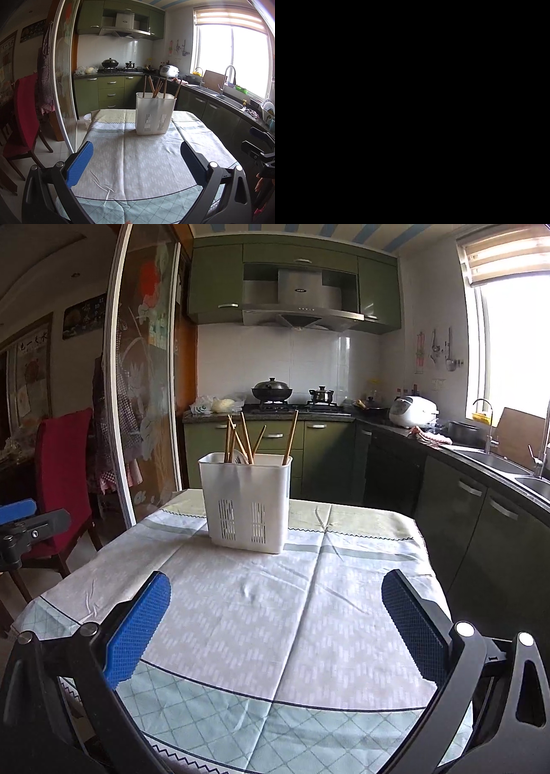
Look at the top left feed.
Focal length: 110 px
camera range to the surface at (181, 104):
122 cm.
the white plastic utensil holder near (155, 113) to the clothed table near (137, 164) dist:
18 cm.
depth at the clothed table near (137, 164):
29 cm.
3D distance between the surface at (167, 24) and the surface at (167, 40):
39 cm.
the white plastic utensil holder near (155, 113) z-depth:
37 cm.
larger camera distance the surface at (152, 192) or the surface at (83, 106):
The surface at (83, 106).
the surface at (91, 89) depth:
158 cm.
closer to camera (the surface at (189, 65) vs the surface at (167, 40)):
The surface at (189, 65).
